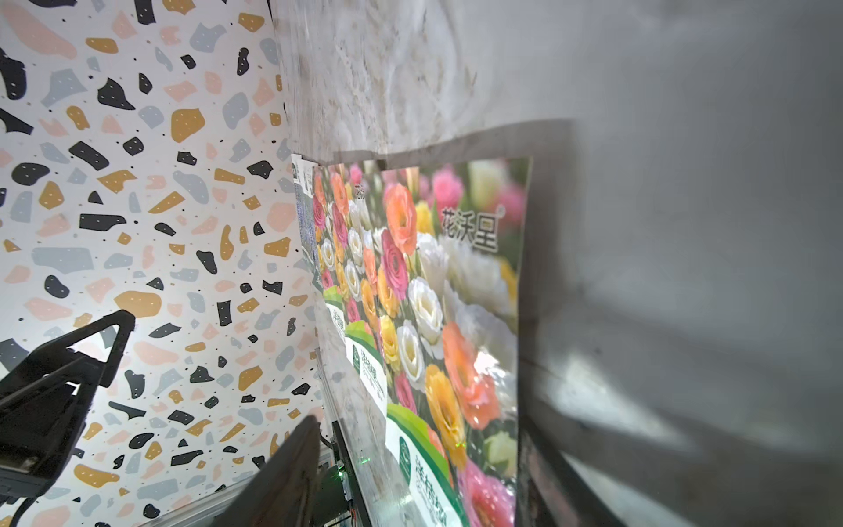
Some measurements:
**Question:** What depth would a depth sensor at the camera report for the multicoloured flower seed packet near (419, 236)?
**Answer:** 119 millimetres.

**Question:** Is the robot's tool lined up with the multicoloured flower seed packet near (419, 236), allowing 20 millimetres of error?
**Answer:** Nope.

